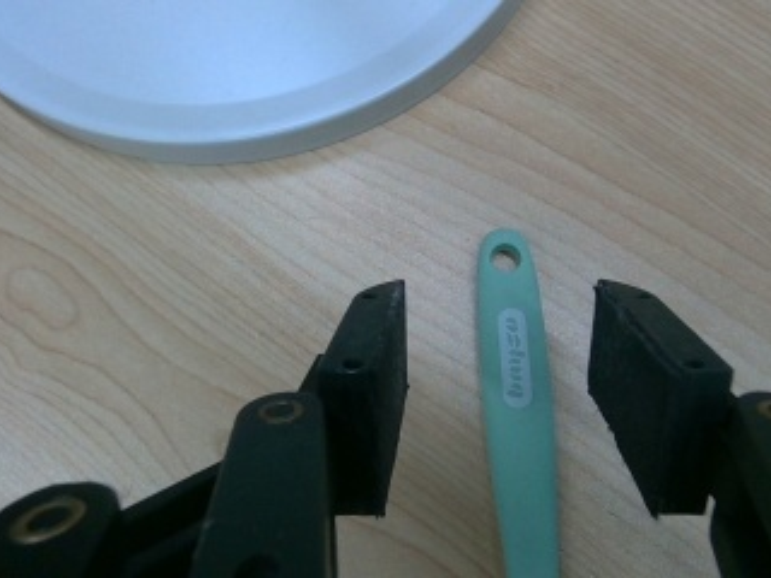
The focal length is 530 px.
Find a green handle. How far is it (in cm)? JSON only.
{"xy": [511, 333], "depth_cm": 13.4}
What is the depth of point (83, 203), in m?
0.15
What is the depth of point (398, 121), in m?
0.15
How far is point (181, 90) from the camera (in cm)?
14.7
